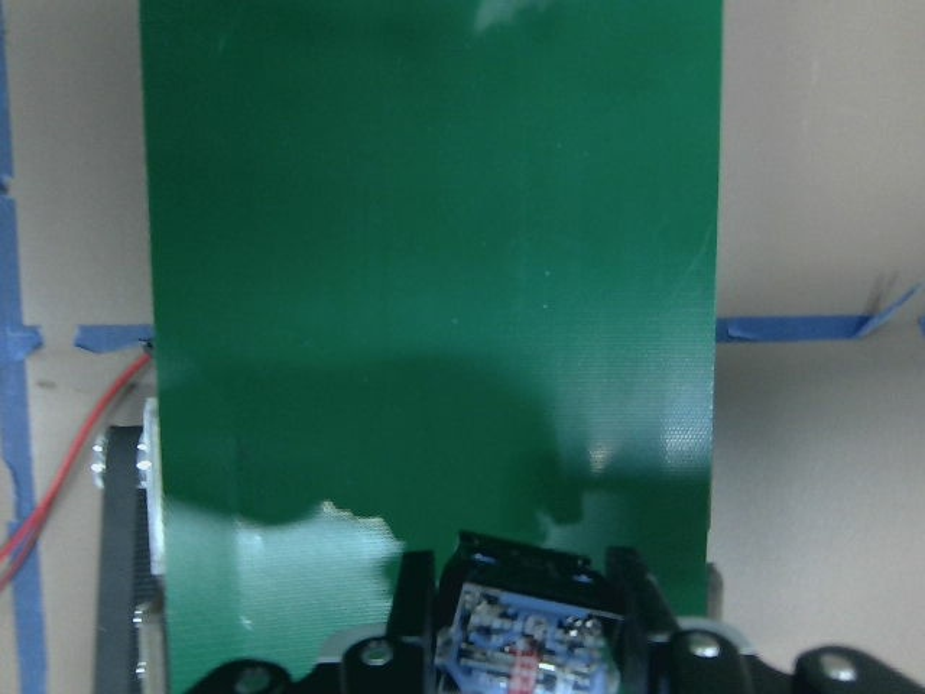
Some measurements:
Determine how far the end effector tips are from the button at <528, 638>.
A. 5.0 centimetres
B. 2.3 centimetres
B
